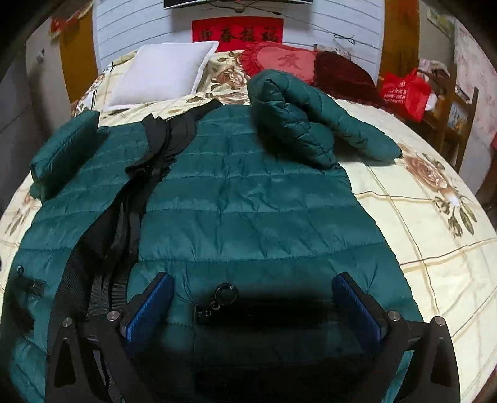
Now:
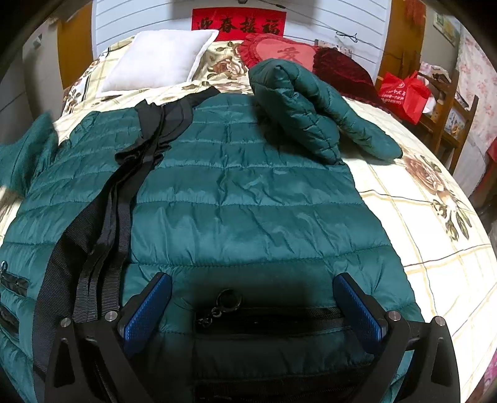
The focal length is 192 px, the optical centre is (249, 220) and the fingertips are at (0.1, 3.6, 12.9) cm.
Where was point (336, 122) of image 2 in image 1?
[330, 128]
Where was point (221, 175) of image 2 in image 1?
[222, 185]
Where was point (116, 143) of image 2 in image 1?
[126, 157]
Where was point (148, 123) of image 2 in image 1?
[155, 137]
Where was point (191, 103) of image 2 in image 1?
[195, 117]
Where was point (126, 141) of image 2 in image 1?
[135, 155]
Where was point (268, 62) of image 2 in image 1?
[262, 74]
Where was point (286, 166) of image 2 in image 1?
[283, 173]
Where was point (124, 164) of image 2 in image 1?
[134, 177]
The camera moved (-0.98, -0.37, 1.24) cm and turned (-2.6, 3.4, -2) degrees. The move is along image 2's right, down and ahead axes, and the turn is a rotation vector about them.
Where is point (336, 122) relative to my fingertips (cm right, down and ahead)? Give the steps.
Match in image 1: (330, 128)
Lens distortion: too large to triangulate
Estimated depth ≈ 17.1 cm
Right of the camera ≈ 9.2 cm
Down from the camera ≈ -10.4 cm
From the fingertips = (right, down, depth) − fingertips = (9.2, -10.4, 17.1) − (0.1, 3.6, 12.9) = (9.1, -14.0, 4.2) cm
If I closed now, would that point be between the fingertips? no
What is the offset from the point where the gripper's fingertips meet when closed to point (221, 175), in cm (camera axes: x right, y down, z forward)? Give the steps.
Match in image 1: (222, 185)
Lens distortion: too large to triangulate
Estimated depth ≈ 16.1 cm
Right of the camera ≈ -2.5 cm
Down from the camera ≈ -3.8 cm
From the fingertips = (right, down, depth) − fingertips = (-2.5, -3.8, 16.1) − (0.1, 3.6, 12.9) = (-2.6, -7.4, 3.2) cm
If I closed now, would that point be between the fingertips? no
